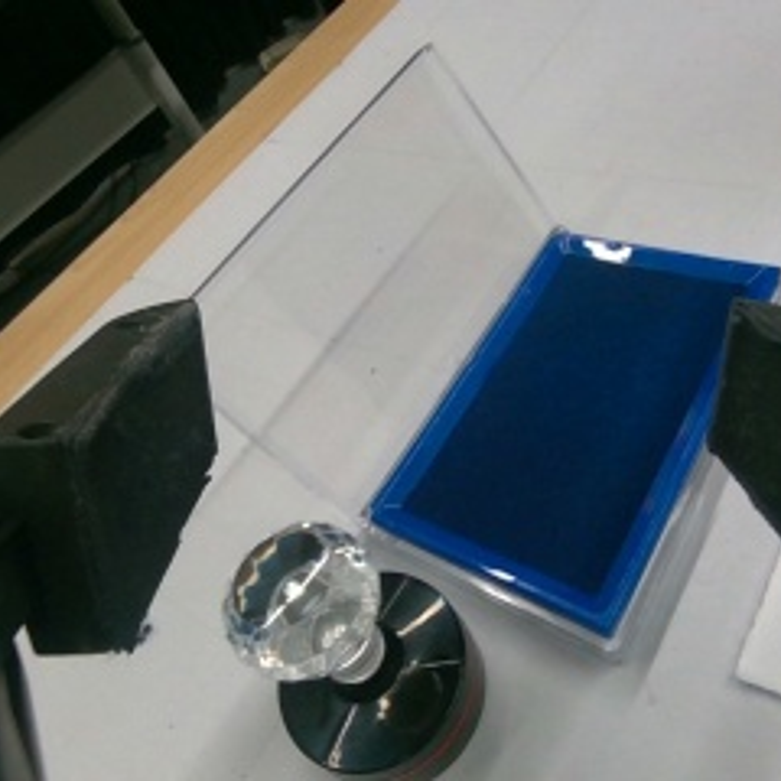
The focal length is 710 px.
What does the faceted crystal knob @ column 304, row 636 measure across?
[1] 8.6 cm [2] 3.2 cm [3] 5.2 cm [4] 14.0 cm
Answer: [2]
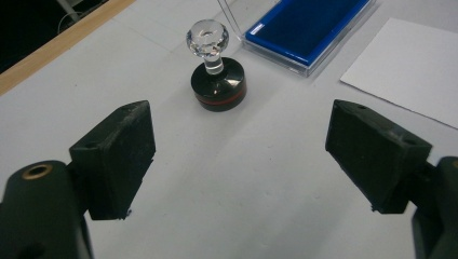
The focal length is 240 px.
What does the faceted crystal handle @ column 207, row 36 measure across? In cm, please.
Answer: 3.0 cm
